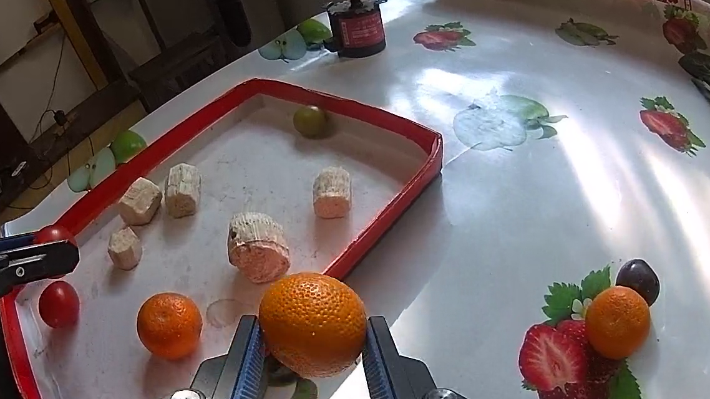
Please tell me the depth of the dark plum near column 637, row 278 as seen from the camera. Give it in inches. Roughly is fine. 6
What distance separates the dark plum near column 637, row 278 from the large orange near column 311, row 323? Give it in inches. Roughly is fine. 7
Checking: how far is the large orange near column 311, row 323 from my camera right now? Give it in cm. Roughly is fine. 10
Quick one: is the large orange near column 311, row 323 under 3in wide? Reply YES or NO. YES
